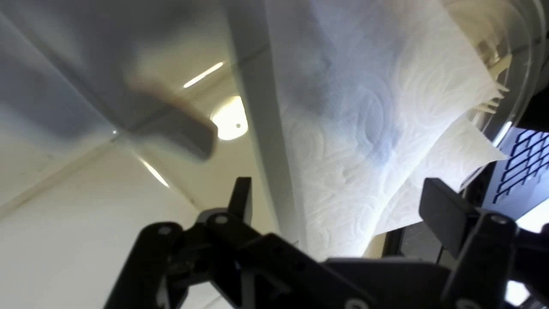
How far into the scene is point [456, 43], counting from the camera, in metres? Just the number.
0.185
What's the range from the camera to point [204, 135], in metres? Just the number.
0.160
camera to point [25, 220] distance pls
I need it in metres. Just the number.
0.141
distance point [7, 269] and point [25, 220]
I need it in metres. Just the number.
0.030
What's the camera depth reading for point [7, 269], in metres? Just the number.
0.150
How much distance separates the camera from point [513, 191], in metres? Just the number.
0.353
